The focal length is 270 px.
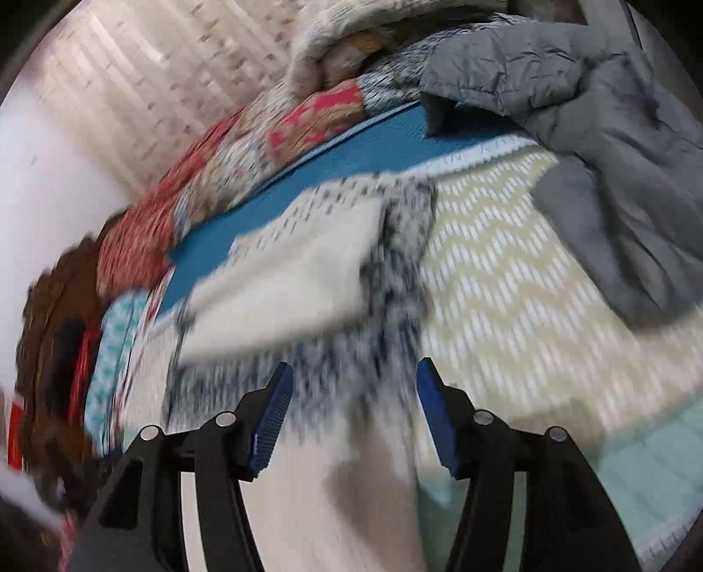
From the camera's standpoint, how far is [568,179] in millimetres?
144

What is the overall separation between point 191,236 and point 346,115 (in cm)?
59.9

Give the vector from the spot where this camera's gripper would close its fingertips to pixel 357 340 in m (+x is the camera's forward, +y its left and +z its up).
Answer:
(0.064, -0.002, 0.007)

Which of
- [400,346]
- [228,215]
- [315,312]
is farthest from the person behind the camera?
[228,215]

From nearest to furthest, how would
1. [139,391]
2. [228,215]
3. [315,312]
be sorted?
[315,312]
[139,391]
[228,215]

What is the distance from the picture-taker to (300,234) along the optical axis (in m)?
0.270

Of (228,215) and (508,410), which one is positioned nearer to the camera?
(508,410)

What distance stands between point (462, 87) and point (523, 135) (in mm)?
92

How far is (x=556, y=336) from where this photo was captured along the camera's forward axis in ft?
0.419

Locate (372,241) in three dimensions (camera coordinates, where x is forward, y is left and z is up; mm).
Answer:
(218, -16, 48)

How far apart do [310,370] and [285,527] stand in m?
0.125

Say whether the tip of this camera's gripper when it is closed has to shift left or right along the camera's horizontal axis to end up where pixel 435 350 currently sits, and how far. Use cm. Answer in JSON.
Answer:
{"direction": "right", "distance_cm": 5.2}

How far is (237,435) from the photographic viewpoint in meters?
0.068

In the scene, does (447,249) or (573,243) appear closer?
(573,243)

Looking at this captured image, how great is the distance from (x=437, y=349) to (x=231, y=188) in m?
0.681

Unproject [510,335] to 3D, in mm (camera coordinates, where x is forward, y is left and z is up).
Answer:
(145, -97, -22)

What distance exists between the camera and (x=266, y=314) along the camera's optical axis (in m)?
0.238

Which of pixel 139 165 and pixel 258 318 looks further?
pixel 139 165

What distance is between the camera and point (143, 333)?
710mm

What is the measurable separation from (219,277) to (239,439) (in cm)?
31.0

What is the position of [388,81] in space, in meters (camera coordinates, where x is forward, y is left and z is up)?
(0.428, -0.074, 0.459)

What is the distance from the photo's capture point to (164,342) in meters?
0.501

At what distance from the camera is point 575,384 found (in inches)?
4.20

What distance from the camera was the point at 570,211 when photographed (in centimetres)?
14.0

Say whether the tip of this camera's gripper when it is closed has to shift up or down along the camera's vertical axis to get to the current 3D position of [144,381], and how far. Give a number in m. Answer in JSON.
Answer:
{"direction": "down", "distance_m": 0.156}

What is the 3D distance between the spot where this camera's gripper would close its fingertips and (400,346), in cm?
5.8

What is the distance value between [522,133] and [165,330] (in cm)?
78.0
